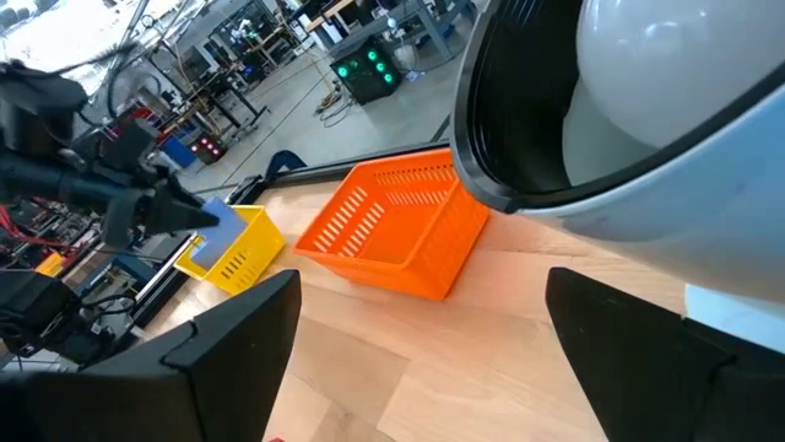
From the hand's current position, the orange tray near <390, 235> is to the left.
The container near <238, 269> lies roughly 0.40m from the fingertips.
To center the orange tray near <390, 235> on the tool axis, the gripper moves 0.01m left and 0.09m down.
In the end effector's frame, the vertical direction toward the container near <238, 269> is down.
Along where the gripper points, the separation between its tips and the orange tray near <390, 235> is 0.25m.
